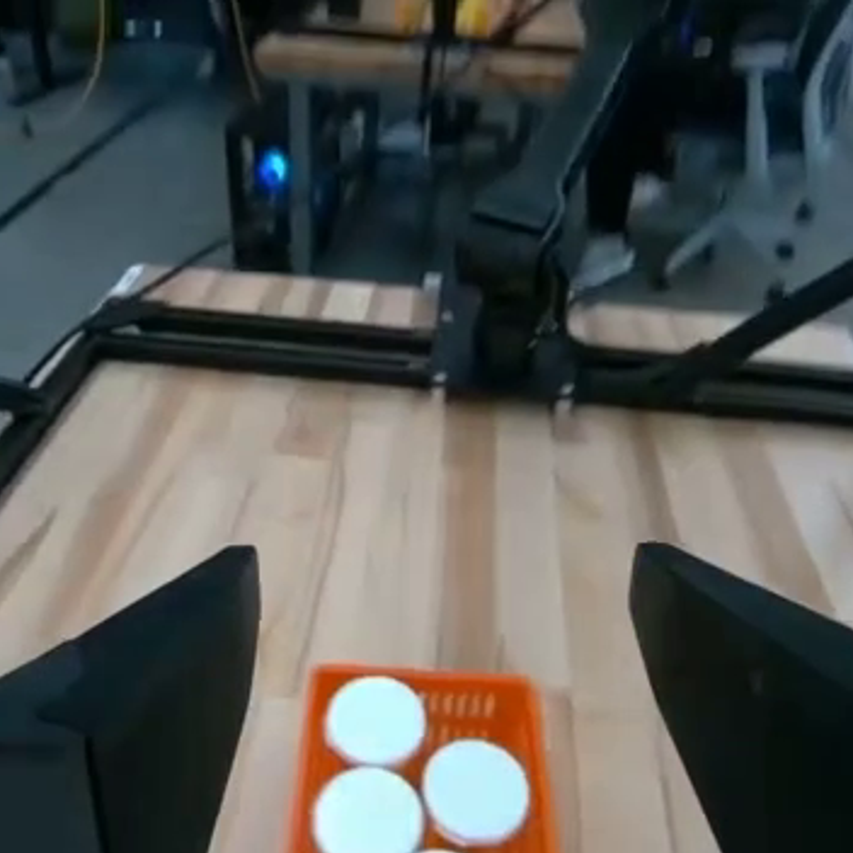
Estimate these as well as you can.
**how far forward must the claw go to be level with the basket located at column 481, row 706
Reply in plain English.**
About 9.1 inches along the axis.

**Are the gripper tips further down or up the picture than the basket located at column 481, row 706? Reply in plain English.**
The gripper tips are further up in the picture.

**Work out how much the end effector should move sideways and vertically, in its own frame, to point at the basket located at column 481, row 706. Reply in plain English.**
Shift 1.6 inches to the right and 8.1 inches down.

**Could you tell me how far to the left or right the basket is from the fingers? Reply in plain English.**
For the basket: 1.6 inches to the right.

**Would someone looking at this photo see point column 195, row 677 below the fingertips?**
Yes.

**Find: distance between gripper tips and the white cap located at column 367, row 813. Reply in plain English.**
About 9.9 inches.

